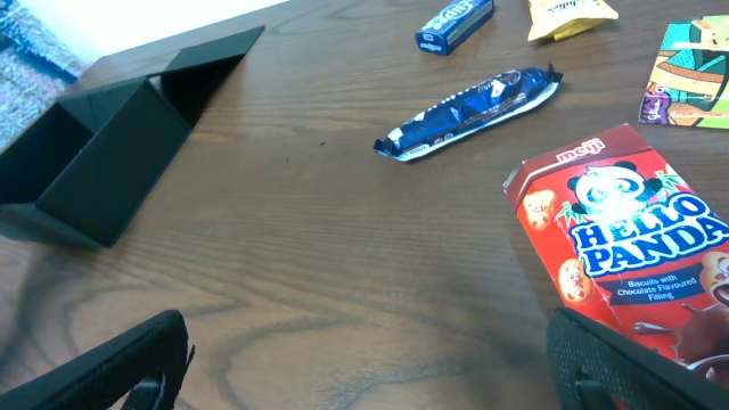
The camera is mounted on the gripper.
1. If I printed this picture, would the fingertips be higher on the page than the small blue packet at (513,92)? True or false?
false
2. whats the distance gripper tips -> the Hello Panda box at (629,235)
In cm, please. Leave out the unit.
14.1
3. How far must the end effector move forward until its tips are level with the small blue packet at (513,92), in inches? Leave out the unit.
8.3
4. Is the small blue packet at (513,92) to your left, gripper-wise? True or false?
false
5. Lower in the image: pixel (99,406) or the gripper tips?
pixel (99,406)
